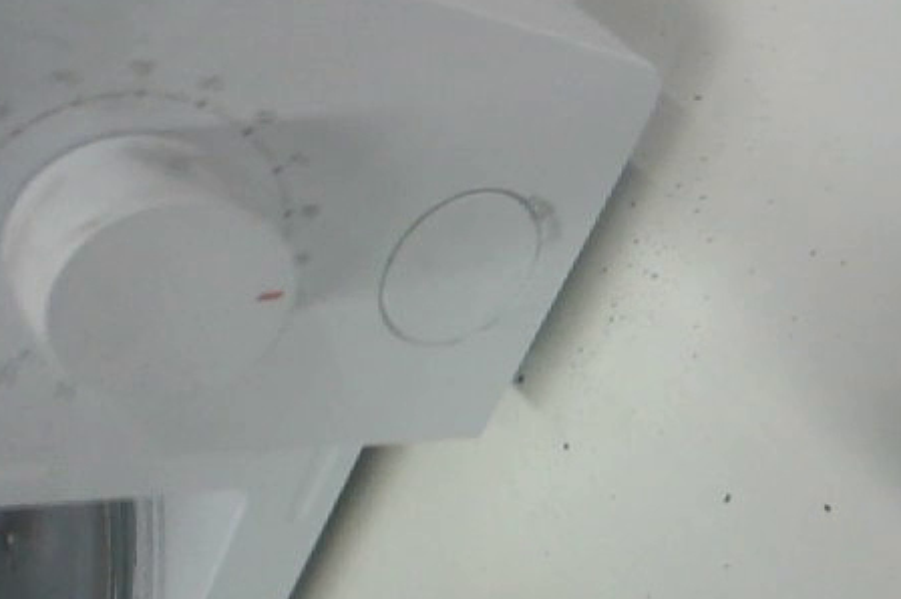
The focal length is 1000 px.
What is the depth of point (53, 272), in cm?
12.7
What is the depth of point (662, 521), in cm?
20.7
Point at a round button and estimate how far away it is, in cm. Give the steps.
Pixel: (461, 264)
Opposite edges: (396, 333), (525, 204)
Size in pixels = √((525 − 396)² + (333 − 204)²) = 182 px
Real size ≈ 3.3 cm
Distance = focal length × real size ÷ size in pixels = 1000 × 3.3 ÷ 182 = 18.1 cm
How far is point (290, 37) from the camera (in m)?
0.137
